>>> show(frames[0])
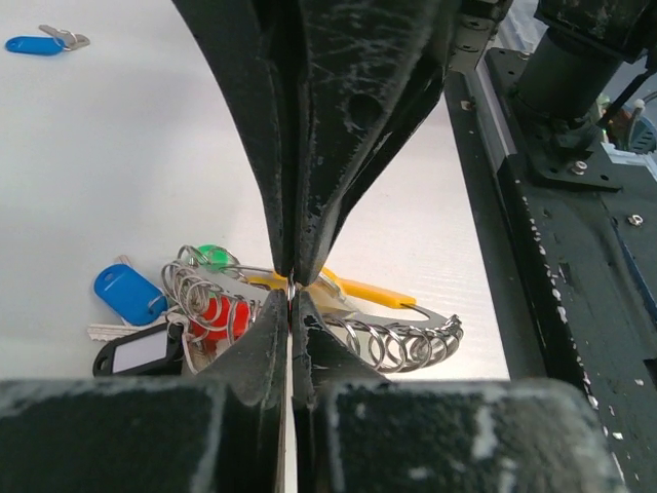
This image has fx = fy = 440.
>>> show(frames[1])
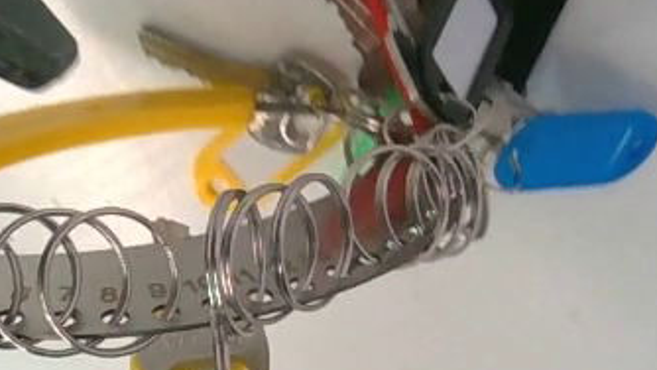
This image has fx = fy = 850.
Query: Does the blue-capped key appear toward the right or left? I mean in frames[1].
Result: right
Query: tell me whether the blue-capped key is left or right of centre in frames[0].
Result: left
